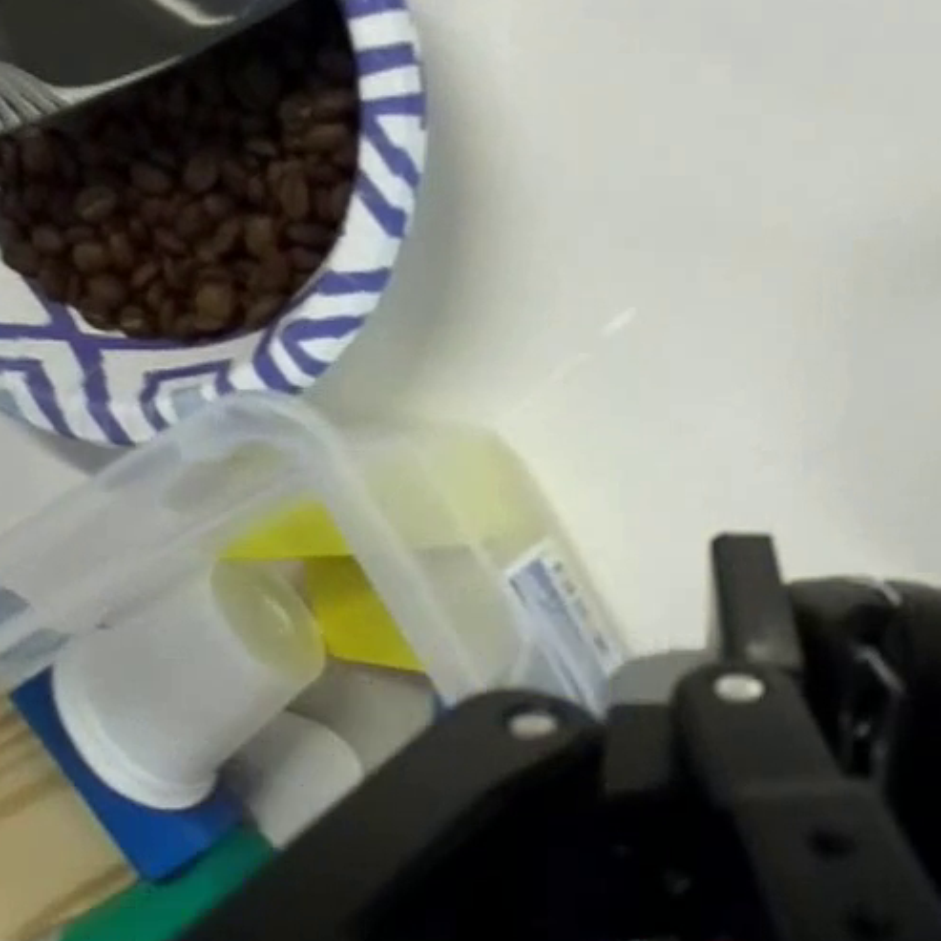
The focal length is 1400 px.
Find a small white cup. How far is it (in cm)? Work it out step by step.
Location: (180, 678)
Endpoints: (79, 752), (314, 624)
Apparent span = sqrt((314 - 79)^2 + (752 - 624)^2) = 268 px
Physical span ≈ 6.1 cm
Depth = focal length * physical span / apparent span = 1400 * 6.1 / 268 = 31.9 cm
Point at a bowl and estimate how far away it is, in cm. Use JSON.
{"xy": [86, 382], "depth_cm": 32.8}
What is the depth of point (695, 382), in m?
0.317
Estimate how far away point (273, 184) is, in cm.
32.0
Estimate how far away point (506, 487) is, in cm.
31.8
